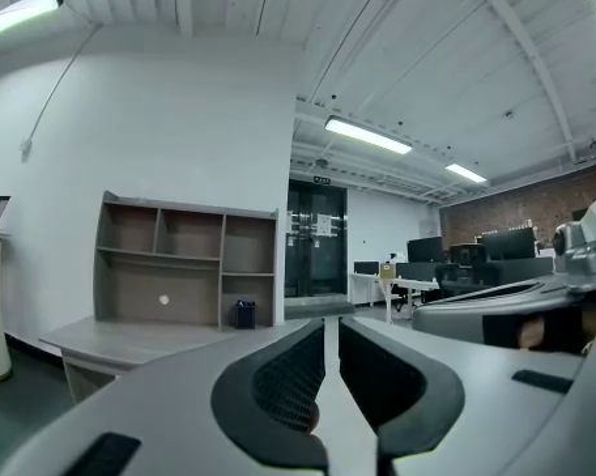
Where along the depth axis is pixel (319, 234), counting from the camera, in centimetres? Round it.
It's roughly 397 cm from the lens.
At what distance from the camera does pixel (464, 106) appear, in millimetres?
Maybe 1553 mm.
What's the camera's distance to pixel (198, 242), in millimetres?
Around 963 mm.
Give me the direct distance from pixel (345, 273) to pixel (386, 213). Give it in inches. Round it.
Looks like 69 in.
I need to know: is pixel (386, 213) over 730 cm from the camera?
no
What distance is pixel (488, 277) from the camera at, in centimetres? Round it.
About 98 cm from the camera.
